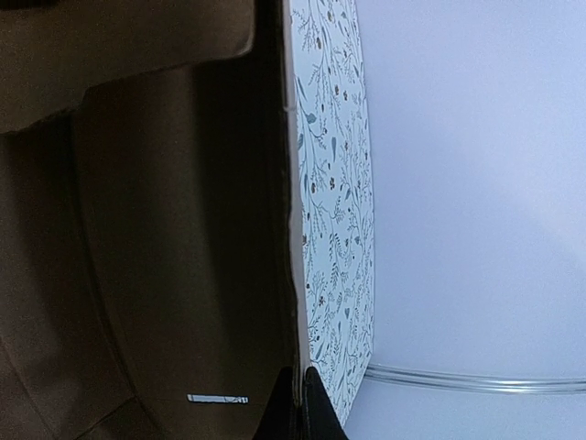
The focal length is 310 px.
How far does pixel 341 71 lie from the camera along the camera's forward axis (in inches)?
15.96

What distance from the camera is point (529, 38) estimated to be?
1.233 feet

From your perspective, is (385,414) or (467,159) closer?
(467,159)

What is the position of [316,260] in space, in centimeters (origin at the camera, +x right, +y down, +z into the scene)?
(2.4, 4.7, 34.5)

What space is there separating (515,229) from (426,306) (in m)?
0.257

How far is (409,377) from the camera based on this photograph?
2.268ft

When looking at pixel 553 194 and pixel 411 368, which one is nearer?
pixel 553 194

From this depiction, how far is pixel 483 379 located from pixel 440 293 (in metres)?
0.293

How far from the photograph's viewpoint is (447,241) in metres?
0.568

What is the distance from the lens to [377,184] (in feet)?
1.948

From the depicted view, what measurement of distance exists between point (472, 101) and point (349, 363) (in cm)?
51.9

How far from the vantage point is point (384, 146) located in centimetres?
56.3

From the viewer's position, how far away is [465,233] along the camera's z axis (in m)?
0.547

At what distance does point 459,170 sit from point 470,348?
16.65 inches

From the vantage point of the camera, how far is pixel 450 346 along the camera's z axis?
63.5 centimetres

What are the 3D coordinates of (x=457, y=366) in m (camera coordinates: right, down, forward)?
(0.404, 0.367, 0.644)

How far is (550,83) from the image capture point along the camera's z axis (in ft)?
1.268

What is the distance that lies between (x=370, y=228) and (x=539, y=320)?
1.492 ft

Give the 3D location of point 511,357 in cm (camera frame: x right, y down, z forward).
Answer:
(52.2, 33.6, 57.5)

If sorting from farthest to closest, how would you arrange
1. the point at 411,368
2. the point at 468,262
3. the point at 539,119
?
1. the point at 411,368
2. the point at 468,262
3. the point at 539,119

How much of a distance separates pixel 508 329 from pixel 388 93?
57.3 centimetres

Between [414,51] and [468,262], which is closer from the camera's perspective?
[414,51]

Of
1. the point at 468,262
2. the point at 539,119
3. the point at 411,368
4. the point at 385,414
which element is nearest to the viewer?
the point at 539,119
